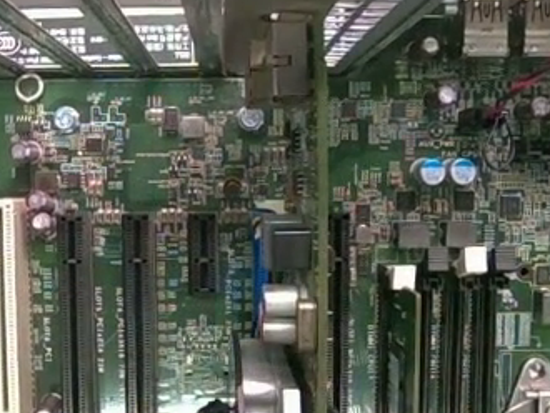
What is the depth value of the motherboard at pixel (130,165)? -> Around 8.1 in
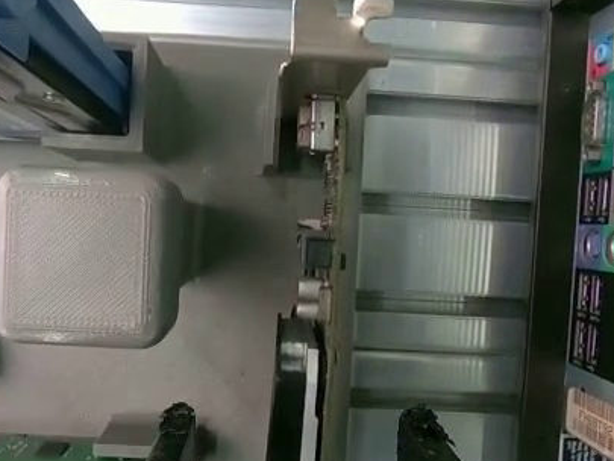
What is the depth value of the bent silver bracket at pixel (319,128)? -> Around 6.1 in
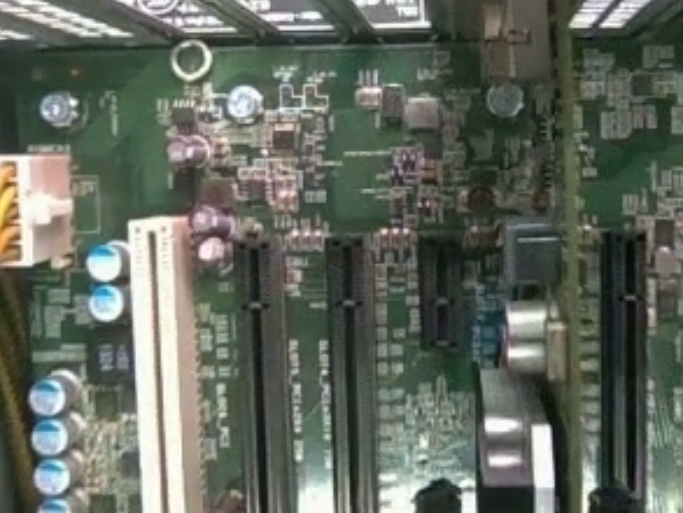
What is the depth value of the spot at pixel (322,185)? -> Around 8.2 in
